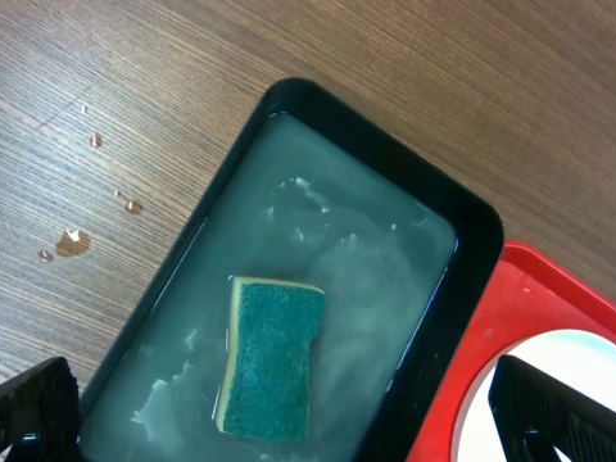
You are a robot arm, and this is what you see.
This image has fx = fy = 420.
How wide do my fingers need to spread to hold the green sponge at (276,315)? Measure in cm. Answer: Around 4.8cm across.
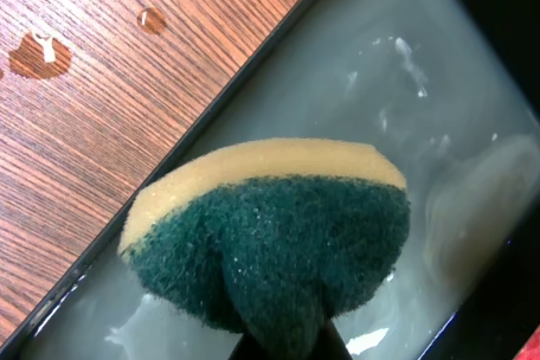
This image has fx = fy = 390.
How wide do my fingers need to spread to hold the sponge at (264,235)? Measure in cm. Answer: Around 4.8cm across.
